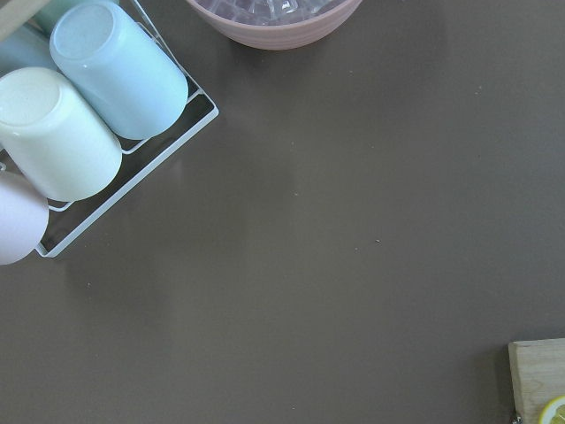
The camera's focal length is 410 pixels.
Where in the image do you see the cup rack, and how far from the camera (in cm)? (140,181), 41.9 centimetres
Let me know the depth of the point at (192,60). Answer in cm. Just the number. 43.3
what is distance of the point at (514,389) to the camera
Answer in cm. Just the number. 36.3
